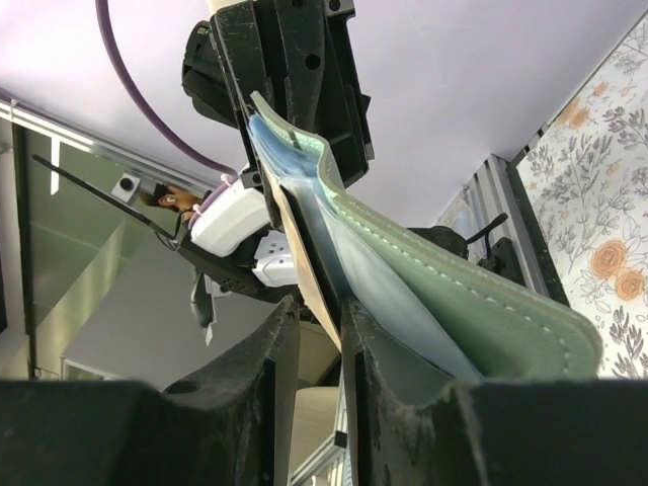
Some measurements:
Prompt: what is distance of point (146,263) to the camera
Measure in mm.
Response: 2534 mm

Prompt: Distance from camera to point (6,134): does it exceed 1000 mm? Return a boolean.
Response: true

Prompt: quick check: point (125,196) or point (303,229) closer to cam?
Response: point (303,229)

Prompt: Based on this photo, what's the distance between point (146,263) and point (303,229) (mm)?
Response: 2609 mm

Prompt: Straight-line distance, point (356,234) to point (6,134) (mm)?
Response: 3303 mm

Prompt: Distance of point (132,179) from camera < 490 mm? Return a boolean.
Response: false

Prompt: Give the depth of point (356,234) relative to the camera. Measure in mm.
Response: 125 mm

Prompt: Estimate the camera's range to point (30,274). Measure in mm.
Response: 3699 mm

